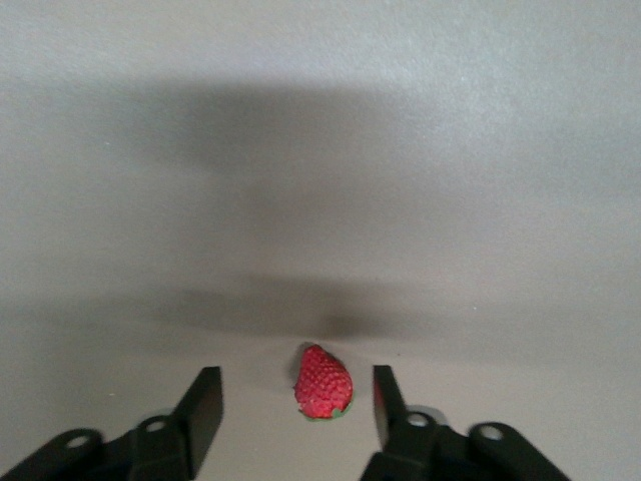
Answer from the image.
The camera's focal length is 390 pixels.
**Question:** the spot at <239, 95> further from lens than the spot at <295, 375>
(Y/N)
**Answer:** N

**Question:** How far away from the viewer does the spot at <131, 199> sit (centimetres)? A rough figure will do.
**Answer:** 19 cm

**Question:** Where along the depth axis is the spot at <120, 324>, counting from the camera (centimetres)? A rough figure will do.
**Answer:** 21 cm

**Question:** What depth would a depth sensor at the camera report for the spot at <615, 323> (centimetres)? A rough figure will do.
**Answer:** 20 cm

**Question:** Please determine how far apart the spot at <295, 375> and the spot at <120, 324> are. (in centimetres) A rough figure will do.
**Answer:** 10 cm

**Question:** Is distance camera to the spot at <191, 222> smaller than 13 cm? (Y/N)
**Answer:** N

**Question:** Find the distance between the spot at <239, 95> and the spot at <191, 222>. (in centimetres) A rough figure will do.
**Answer:** 7 cm

